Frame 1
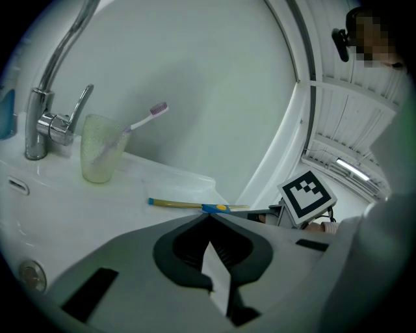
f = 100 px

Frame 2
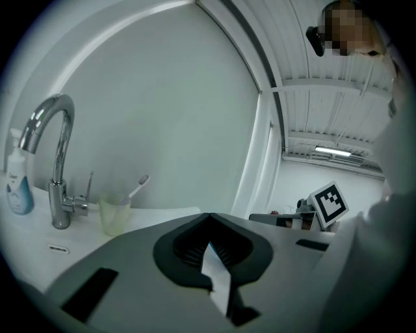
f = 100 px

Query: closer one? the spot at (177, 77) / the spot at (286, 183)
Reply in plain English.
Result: Looking at the spot at (177, 77) and the spot at (286, 183), what sits nearer the lens is the spot at (177, 77).
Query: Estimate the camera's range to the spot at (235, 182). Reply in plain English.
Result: The depth of the spot at (235, 182) is 40.7 in.
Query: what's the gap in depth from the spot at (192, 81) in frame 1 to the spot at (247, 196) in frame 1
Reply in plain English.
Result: The depth gap between the spot at (192, 81) in frame 1 and the farther spot at (247, 196) in frame 1 is 28.9 in.
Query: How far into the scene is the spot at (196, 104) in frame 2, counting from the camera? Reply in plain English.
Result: Seen from the camera, the spot at (196, 104) in frame 2 lies at a depth of 20.4 in.
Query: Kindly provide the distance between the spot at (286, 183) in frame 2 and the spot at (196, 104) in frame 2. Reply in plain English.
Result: Straight-line distance, the spot at (286, 183) in frame 2 to the spot at (196, 104) in frame 2: 158.4 in.
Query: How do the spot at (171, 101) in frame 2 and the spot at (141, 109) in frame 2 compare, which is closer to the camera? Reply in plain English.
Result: Between the spot at (171, 101) in frame 2 and the spot at (141, 109) in frame 2, the one closer to the camera is the spot at (141, 109) in frame 2.
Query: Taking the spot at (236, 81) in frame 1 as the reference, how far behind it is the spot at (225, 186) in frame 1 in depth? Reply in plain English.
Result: Compared with the spot at (236, 81) in frame 1, the spot at (225, 186) in frame 1 is farther from the lens by 13.9 in.
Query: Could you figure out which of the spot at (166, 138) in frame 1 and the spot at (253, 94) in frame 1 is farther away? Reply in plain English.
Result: Between the spot at (166, 138) in frame 1 and the spot at (253, 94) in frame 1, the one lying at greater depth is the spot at (253, 94) in frame 1.
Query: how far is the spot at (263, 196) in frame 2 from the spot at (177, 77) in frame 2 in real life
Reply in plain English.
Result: The segment joining the spot at (177, 77) in frame 2 and the spot at (263, 196) in frame 2 has a length of 85.6 in.
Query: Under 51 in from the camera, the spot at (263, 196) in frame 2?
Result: no
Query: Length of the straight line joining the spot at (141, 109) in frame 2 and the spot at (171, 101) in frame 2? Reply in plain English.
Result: A straight line from the spot at (141, 109) in frame 2 to the spot at (171, 101) in frame 2 would be 6.0 in long.
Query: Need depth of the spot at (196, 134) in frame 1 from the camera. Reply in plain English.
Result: The spot at (196, 134) in frame 1 lies at roughly 16.3 in from the camera.
